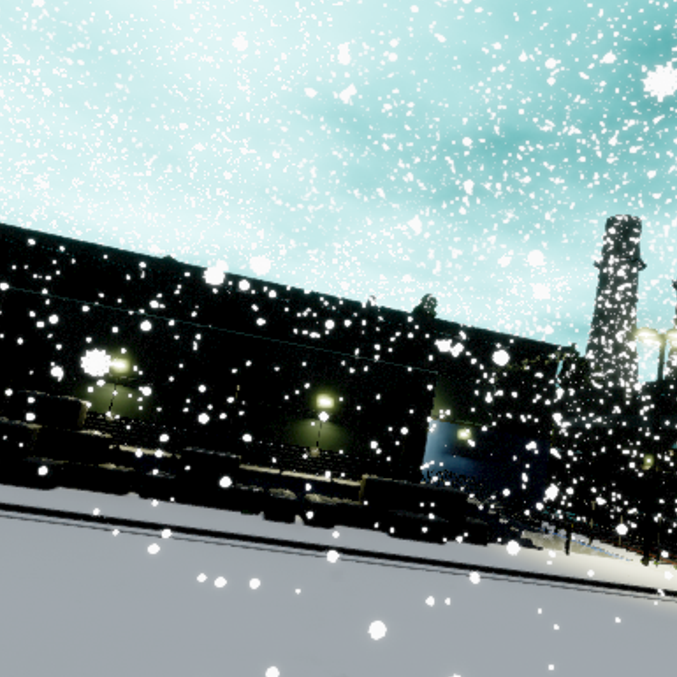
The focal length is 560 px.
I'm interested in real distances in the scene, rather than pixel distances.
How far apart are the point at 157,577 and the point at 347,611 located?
3.86 m

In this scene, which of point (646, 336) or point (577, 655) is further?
point (646, 336)

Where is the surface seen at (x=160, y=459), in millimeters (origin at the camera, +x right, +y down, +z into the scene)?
(-6158, 4344, 20537)

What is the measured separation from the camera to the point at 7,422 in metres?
18.3

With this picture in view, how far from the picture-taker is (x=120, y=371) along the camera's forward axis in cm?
2245

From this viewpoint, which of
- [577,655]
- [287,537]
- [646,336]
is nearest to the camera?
[577,655]

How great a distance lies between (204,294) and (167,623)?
23550 mm

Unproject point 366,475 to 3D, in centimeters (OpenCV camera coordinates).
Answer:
(115, 519, 2104)

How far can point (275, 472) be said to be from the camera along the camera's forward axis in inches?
840

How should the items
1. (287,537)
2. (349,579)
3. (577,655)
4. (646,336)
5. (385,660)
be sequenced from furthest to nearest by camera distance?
(646,336), (287,537), (349,579), (577,655), (385,660)

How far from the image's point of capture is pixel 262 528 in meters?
17.3

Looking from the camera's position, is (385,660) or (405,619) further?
(405,619)

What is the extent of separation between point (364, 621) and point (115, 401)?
15.0 meters

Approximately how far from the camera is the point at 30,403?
761 inches

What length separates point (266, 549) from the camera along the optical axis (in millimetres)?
15563

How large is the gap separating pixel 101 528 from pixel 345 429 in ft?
34.5

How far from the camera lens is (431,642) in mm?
10016

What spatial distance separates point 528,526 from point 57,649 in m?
25.5

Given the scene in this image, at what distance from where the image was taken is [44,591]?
990cm

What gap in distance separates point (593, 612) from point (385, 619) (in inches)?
260

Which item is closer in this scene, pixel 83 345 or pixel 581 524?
pixel 83 345

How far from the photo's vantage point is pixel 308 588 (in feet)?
40.8

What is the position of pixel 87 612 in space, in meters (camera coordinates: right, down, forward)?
(-3.89, 4.33, 9.21)
